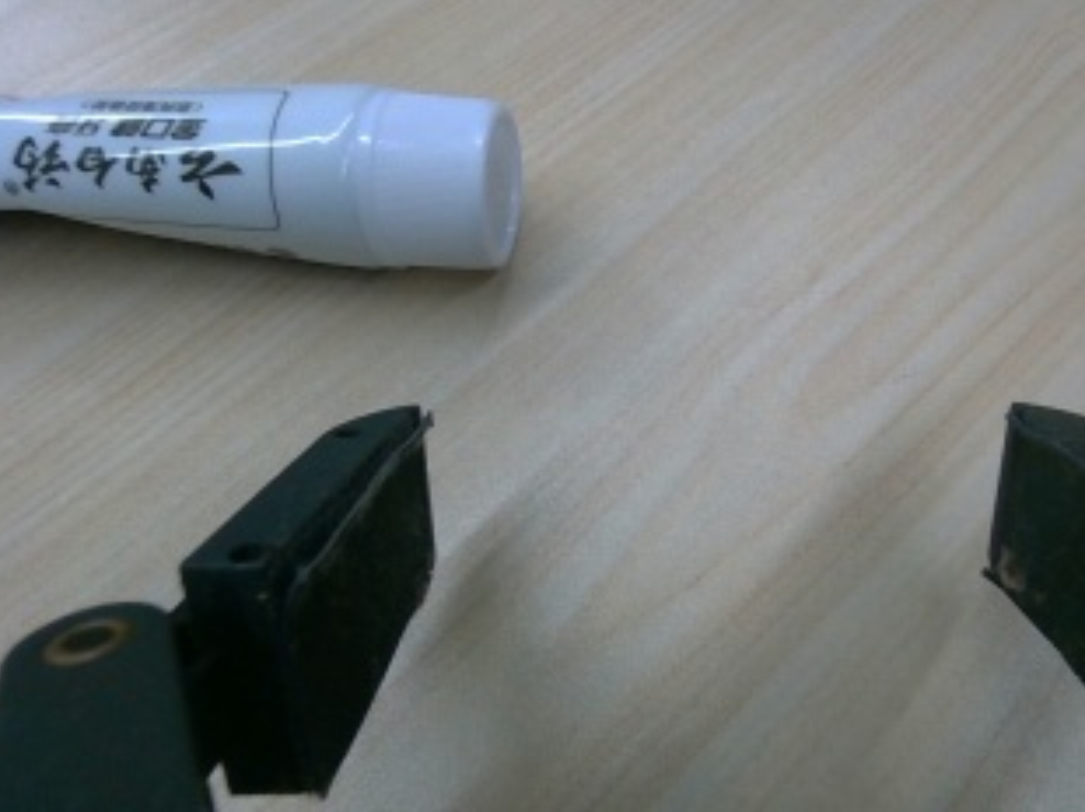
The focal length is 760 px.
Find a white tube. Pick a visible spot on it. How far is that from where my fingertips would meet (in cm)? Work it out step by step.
Where the fingertips would meet: at (723, 435), depth ≈ 11.2 cm
White tube: at (330, 173), depth ≈ 11.2 cm
Ahead = object depth − fingertip depth = 11.2 − 11.2 = 0.0 cm
Right of the fingertips ≈ -5.8 cm
Down from the fingertips ≈ -3.9 cm
Total distance = √(ahead² + right² + down²) = √(0.0² + (-5.8)² + (-3.9)²) = 7.0 cm
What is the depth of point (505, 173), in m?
0.12
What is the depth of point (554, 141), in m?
0.15
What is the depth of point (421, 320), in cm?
13.0
